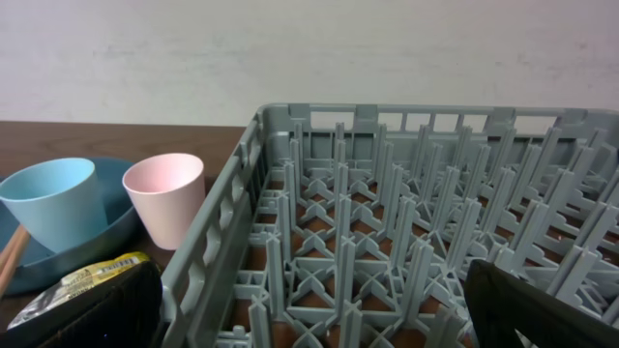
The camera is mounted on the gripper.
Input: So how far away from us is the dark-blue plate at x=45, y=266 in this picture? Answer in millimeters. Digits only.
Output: 261
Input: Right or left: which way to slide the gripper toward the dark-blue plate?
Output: left
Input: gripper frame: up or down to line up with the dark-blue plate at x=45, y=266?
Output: down
